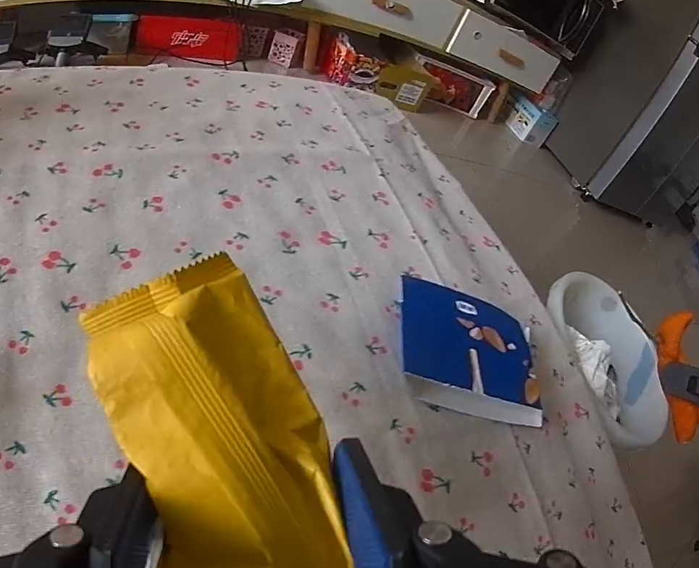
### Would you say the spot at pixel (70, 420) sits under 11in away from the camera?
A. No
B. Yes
B

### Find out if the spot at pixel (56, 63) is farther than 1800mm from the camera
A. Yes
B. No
B

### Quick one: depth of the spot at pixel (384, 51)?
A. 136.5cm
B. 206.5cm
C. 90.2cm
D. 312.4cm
A

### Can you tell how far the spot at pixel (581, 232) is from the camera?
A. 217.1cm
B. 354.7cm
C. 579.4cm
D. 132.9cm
D

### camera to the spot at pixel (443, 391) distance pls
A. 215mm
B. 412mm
A

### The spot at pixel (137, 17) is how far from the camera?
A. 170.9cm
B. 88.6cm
B

